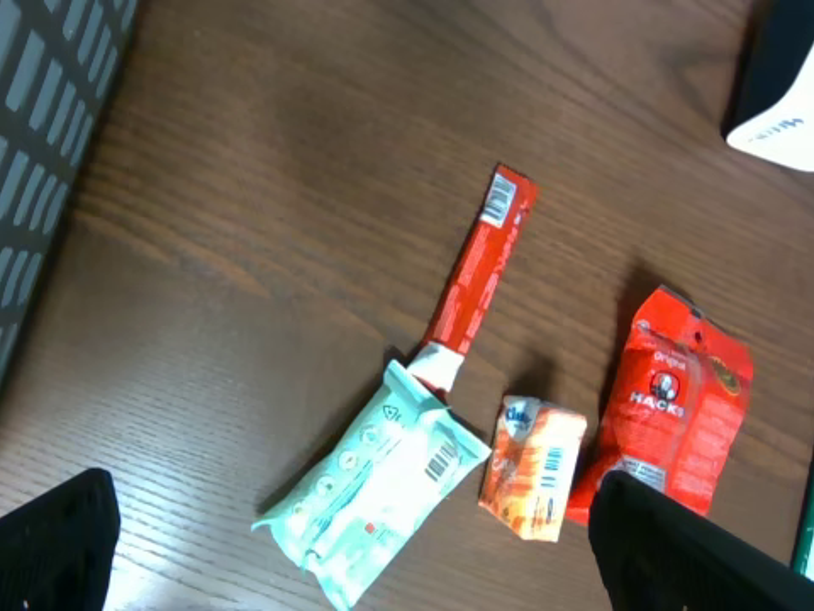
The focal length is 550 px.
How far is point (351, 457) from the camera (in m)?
0.318
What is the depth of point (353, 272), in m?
0.343
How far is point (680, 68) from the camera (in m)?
0.380
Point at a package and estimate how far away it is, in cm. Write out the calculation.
Location: (679, 397)
Edge pixels: (609, 400), (730, 443)
Size in the image = √((730 − 609)² + (443 − 400)²) = 128 px
Actual size ≈ 8.4 cm
Depth = focal length × actual size / size in the image = 550 × 8.4 / 128 = 36.1 cm
